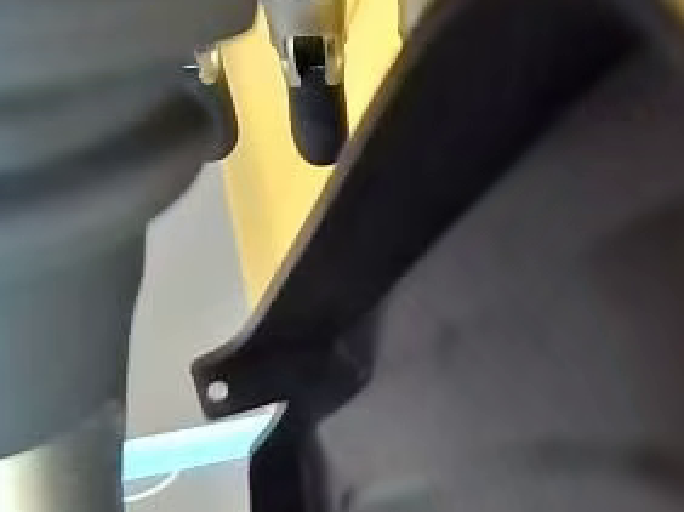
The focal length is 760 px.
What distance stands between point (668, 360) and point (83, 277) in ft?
0.354

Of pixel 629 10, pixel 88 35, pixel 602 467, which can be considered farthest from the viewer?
pixel 602 467

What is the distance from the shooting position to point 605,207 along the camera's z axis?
14.6 centimetres

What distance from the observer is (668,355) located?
13.3 cm

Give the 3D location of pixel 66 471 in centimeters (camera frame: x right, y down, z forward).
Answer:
(-2.6, 2.0, 7.3)

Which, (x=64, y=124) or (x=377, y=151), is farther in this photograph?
(x=377, y=151)

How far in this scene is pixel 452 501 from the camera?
18.4 cm

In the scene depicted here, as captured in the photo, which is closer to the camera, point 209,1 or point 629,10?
point 209,1

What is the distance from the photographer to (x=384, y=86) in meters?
0.136

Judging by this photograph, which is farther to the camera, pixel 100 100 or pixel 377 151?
pixel 377 151

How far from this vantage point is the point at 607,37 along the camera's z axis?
0.424 ft

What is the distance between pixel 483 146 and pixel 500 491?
8.0 centimetres

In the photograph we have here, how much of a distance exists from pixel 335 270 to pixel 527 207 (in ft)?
0.183

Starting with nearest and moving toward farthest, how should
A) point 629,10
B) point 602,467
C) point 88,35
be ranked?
point 88,35, point 629,10, point 602,467

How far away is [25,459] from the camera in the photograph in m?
0.070

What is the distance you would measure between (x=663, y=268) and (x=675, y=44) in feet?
0.181

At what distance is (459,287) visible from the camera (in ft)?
0.590

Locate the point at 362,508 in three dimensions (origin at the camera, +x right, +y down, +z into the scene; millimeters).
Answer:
(6, 71, 215)

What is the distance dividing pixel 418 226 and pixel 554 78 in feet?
0.178

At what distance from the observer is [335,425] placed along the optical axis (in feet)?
0.760

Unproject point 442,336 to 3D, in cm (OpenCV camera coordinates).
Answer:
(2.5, 2.0, 18.5)

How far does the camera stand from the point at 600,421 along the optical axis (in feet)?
0.479
